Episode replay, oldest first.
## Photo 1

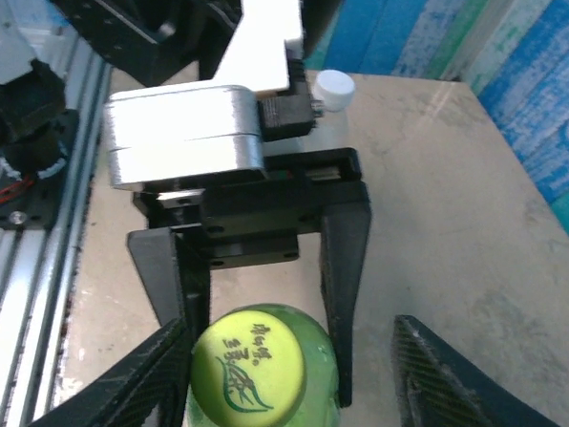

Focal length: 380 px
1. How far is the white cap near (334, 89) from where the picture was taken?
0.357 m
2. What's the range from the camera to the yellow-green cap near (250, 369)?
0.093 m
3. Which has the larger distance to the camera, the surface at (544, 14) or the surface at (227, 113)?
the surface at (544, 14)
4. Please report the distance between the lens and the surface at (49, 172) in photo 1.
0.456 m
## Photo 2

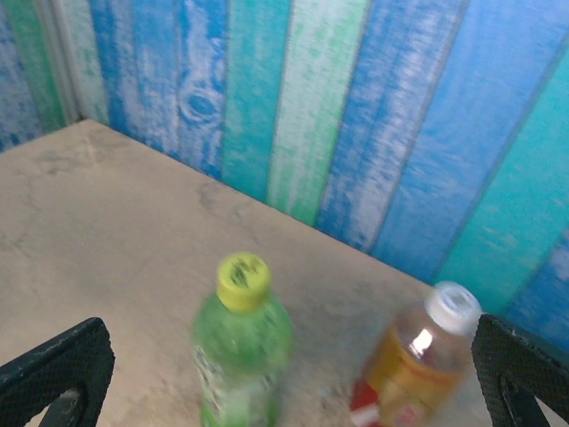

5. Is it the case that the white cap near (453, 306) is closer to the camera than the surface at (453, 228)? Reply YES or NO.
YES
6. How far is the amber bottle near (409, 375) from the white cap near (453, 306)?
0.067 m
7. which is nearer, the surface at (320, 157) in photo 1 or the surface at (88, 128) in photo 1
the surface at (320, 157) in photo 1
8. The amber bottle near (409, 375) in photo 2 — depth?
0.279 m
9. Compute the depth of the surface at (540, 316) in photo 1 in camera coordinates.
0.493 m
